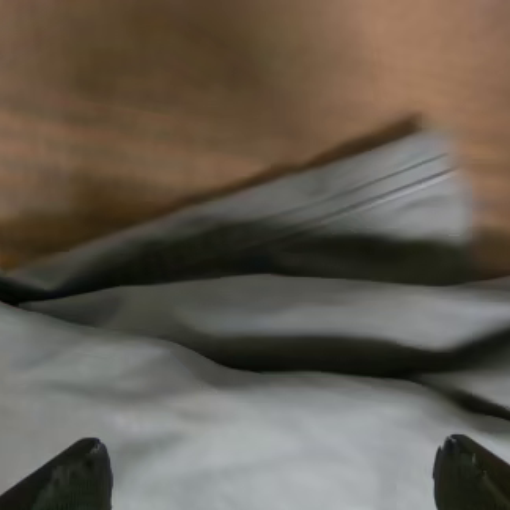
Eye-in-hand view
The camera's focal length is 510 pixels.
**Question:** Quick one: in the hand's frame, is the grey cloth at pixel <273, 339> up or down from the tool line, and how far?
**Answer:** Down 3.8cm

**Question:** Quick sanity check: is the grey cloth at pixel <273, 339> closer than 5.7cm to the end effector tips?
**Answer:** No

